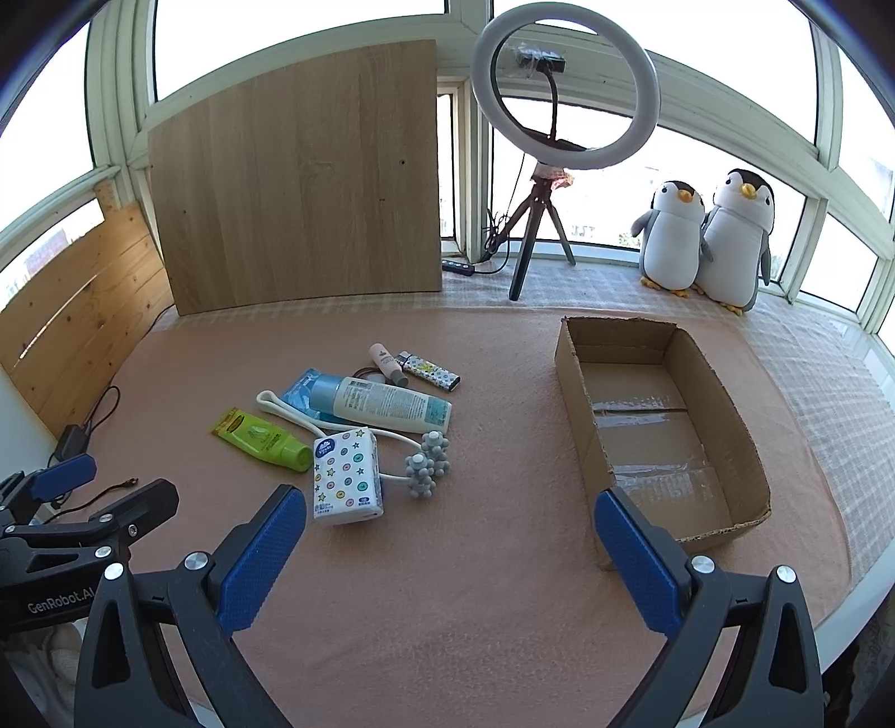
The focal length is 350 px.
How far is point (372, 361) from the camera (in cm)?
41.5
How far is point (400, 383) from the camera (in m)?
0.37
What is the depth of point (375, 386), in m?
0.34
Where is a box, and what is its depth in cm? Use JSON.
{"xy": [346, 458], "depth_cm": 26.6}
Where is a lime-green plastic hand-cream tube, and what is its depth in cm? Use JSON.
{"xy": [259, 438], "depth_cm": 32.1}
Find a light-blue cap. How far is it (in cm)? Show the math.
Pixel: (321, 397)
Endpoints: (319, 411), (329, 374)
Apparent size = √((329 - 319)² + (411 - 374)²) = 38 px
True size ≈ 3.9 cm
Depth = focal length · true size / apparent size = 350 · 3.9 / 38 = 35.9 cm
